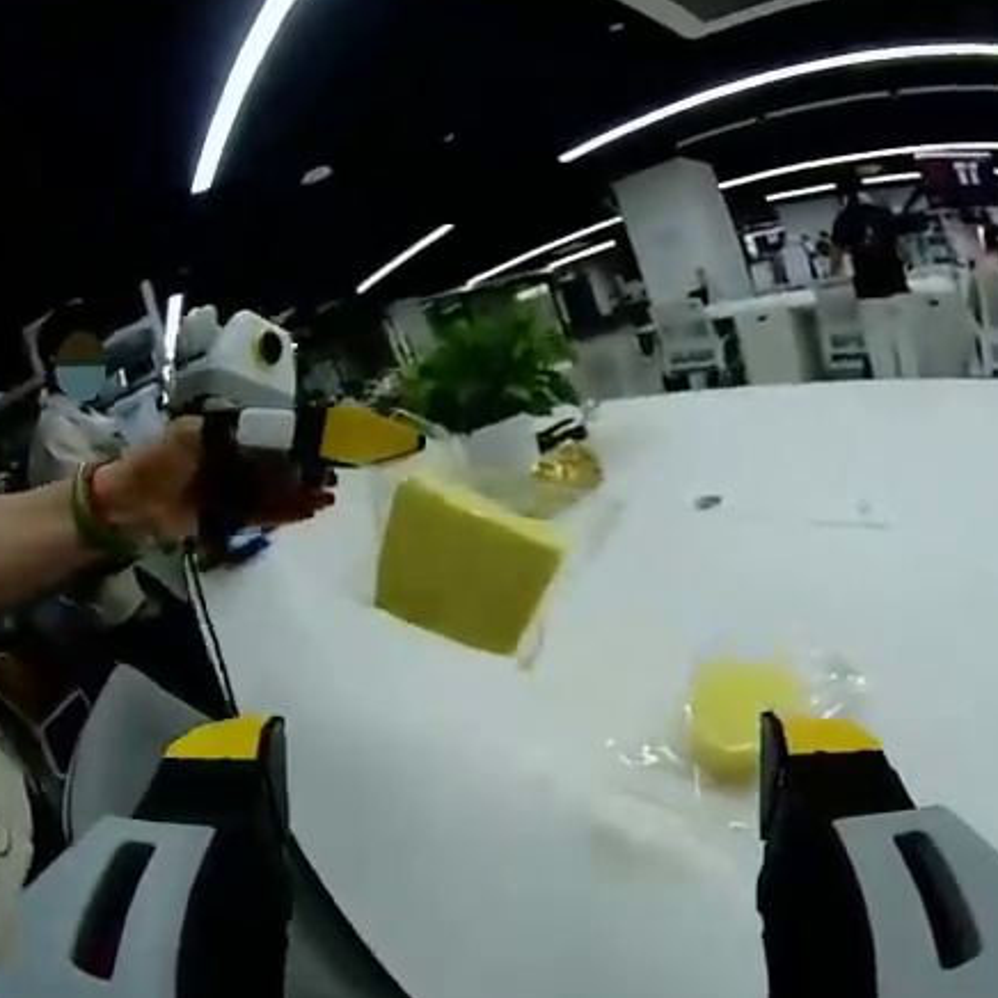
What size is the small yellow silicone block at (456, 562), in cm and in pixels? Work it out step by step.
Real size ≈ 7.4 cm
Edges: (386, 534), (541, 596)
Size in pixels = sqrt((541 - 386)^2 + (596 - 534)^2) = 167 px
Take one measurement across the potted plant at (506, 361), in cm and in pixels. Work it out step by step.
Real size ≈ 27.7 cm
Edges: (455, 433), (539, 318)
Size in pixels = sqrt((539 - 455)^2 + (433 - 318)^2) = 142 px
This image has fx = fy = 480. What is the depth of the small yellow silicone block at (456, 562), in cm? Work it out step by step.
Depth = focal length * real size / size in pixels = 480 * 7.4 / 167 = 21.3 cm
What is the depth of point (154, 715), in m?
0.354
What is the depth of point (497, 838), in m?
0.272
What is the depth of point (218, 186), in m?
2.384
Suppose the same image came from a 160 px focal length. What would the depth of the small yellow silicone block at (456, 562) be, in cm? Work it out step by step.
Depth = focal length * real size / size in pixels = 160 * 7.4 / 167 = 7.1 cm
